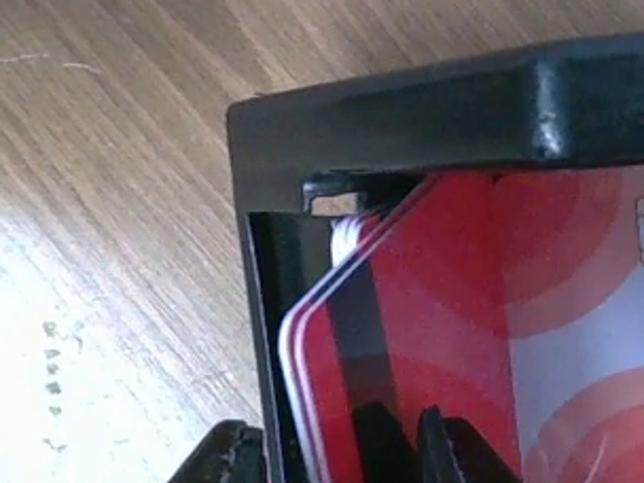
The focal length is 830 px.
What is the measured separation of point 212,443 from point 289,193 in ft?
0.099

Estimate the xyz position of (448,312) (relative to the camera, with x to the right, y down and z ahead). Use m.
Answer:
(0.017, 0.009, 0.112)

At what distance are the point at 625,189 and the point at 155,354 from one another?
8.8 cm

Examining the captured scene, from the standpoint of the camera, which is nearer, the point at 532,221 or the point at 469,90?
the point at 469,90

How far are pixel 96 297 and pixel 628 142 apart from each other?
4.60 inches

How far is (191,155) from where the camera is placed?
148 mm

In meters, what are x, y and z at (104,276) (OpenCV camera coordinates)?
(-0.040, 0.006, 0.155)

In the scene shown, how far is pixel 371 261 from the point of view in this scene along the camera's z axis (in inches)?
3.72

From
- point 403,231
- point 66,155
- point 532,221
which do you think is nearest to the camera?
point 403,231

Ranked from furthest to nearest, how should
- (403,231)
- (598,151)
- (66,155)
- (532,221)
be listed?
(66,155) → (532,221) → (403,231) → (598,151)

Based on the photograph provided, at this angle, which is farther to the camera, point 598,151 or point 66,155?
point 66,155

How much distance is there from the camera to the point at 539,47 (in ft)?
0.201

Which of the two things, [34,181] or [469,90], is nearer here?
[469,90]

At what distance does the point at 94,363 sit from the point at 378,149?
0.097 metres

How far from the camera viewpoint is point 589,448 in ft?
0.434

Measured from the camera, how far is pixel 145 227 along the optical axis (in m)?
0.152

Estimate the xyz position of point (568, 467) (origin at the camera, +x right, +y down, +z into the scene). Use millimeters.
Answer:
(39, 36, 134)

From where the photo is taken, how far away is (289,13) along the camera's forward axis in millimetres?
141

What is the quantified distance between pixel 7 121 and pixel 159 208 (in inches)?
1.32

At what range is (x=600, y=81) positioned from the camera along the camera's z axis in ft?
0.195

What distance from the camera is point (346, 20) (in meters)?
0.139

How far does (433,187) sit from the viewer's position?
107 millimetres

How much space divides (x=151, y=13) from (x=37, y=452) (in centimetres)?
8.6
